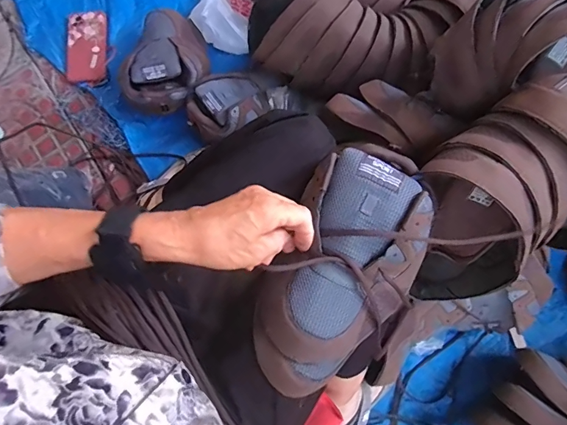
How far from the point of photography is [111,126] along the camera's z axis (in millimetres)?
805

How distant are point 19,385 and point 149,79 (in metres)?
0.595

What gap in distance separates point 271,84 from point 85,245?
552mm

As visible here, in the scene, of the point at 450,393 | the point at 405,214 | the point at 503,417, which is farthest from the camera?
the point at 450,393

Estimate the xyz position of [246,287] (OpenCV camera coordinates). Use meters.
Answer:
(-0.039, 0.078, 0.428)

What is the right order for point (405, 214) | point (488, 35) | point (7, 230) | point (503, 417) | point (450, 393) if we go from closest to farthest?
point (7, 230) → point (405, 214) → point (488, 35) → point (503, 417) → point (450, 393)

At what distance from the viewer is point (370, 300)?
1.217 ft

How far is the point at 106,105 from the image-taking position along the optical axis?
2.632ft

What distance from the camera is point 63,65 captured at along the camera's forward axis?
843 millimetres

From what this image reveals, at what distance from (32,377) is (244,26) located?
74.7 cm

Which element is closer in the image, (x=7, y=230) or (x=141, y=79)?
(x=7, y=230)

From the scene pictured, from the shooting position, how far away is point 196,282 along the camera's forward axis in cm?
41.8

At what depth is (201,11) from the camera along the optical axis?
804 mm

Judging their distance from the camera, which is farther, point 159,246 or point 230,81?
point 230,81

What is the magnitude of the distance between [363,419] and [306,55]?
22.80 inches

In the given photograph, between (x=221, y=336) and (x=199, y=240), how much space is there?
161 millimetres

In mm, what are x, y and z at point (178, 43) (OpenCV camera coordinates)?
(-200, -325, 757)

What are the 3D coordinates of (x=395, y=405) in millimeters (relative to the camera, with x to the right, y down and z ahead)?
(191, 326, 685)

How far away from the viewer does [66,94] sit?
84.1cm

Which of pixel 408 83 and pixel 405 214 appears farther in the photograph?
pixel 408 83

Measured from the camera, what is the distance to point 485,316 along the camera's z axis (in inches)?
24.44

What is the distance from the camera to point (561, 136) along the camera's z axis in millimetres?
359

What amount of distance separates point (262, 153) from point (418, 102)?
0.818 ft
